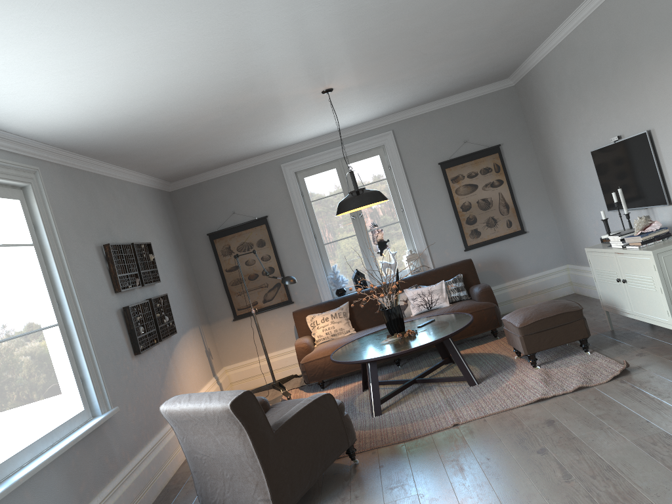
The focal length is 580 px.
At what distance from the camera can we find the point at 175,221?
7.15m

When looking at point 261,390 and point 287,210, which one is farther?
point 287,210

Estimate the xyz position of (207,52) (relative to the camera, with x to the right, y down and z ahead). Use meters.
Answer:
(-0.76, -1.16, 3.44)

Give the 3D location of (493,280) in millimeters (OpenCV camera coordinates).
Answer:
(1940, 399, 7185)

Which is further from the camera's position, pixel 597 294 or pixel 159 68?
pixel 597 294

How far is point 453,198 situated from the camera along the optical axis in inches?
281

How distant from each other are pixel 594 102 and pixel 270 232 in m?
3.87

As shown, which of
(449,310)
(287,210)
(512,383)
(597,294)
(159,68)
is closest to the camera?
(159,68)

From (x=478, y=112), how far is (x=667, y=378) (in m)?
4.28

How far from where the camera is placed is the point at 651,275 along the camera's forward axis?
4.09 metres

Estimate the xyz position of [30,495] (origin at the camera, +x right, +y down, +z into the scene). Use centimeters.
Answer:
(-161, 130, 306)

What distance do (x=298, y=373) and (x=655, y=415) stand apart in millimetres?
4609

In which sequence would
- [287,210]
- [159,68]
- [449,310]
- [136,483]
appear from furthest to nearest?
1. [287,210]
2. [449,310]
3. [136,483]
4. [159,68]

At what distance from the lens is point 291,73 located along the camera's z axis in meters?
4.32

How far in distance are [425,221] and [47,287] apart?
452cm

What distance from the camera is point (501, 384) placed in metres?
4.52

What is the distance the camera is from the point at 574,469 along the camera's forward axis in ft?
9.61

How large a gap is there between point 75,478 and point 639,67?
483cm

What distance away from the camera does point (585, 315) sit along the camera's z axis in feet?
19.3

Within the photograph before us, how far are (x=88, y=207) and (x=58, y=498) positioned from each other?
7.78 ft

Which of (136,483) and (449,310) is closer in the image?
(136,483)

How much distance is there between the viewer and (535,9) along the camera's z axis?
457 centimetres

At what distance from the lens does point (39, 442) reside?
3322 mm
